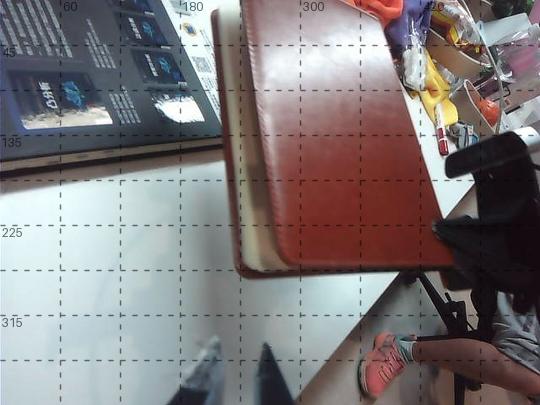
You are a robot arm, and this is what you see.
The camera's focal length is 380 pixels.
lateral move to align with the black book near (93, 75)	13 centimeters to the left.
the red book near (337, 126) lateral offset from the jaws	5 centimeters to the right.
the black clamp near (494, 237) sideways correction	17 centimeters to the right.
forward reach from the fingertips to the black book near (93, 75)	23 centimeters.
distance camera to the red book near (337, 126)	24 centimeters.
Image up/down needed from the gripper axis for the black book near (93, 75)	Up.
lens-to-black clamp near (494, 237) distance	29 centimeters.
